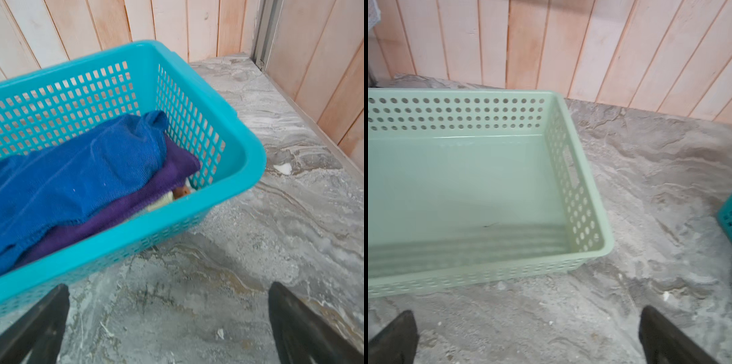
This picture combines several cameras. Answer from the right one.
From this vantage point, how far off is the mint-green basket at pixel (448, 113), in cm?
about 34.3 cm

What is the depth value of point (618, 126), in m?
about 0.487 m

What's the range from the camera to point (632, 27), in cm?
about 42.5 cm

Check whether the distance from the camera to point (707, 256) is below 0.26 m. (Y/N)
N

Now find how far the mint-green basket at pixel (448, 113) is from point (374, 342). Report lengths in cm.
about 33.0 cm

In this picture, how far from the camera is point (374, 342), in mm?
about 67 mm

